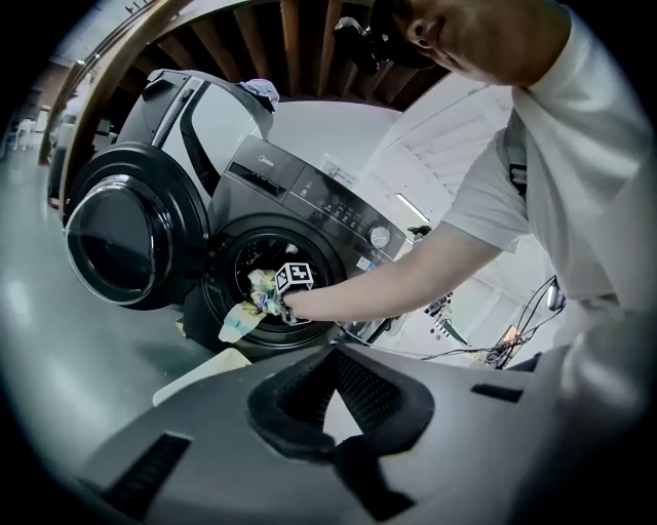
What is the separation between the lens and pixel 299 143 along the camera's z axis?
1455 millimetres

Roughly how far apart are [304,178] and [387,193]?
4.241 metres

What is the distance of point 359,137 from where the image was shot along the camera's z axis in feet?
5.014

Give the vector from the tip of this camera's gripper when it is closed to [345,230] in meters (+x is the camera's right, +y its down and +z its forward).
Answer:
(0.037, -0.153, 0.325)

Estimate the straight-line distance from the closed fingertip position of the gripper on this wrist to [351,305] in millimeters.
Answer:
184

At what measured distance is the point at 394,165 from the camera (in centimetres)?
262.8

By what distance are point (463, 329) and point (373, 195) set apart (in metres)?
4.151

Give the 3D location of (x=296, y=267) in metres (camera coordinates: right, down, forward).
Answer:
(-0.088, 0.005, 0.401)

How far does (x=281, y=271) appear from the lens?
1.332 ft

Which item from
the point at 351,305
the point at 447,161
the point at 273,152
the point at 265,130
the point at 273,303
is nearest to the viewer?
the point at 351,305

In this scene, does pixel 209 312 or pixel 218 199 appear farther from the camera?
pixel 209 312

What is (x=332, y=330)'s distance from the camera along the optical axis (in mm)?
564

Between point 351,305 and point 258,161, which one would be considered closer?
point 351,305

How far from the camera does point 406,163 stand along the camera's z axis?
232.5 centimetres

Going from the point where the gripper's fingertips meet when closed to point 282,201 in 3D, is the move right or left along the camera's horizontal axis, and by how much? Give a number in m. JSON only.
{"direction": "left", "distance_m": 0.134}

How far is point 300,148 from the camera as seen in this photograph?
1479 millimetres

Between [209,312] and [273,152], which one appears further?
[209,312]

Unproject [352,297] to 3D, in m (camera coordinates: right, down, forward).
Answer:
(0.044, 0.062, 0.288)

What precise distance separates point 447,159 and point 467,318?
3.240 m

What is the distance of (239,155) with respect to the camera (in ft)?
1.130

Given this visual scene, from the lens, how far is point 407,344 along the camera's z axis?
99.82 inches

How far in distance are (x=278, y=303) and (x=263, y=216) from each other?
0.832 ft

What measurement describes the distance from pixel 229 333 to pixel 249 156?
0.588m

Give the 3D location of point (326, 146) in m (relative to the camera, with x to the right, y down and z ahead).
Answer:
(-0.031, -1.363, 1.516)

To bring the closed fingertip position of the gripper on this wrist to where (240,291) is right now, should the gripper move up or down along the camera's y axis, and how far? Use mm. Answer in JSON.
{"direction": "down", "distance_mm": 50}

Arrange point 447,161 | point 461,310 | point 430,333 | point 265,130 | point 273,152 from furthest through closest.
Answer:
1. point 461,310
2. point 430,333
3. point 447,161
4. point 265,130
5. point 273,152

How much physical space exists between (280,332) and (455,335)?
3.415m
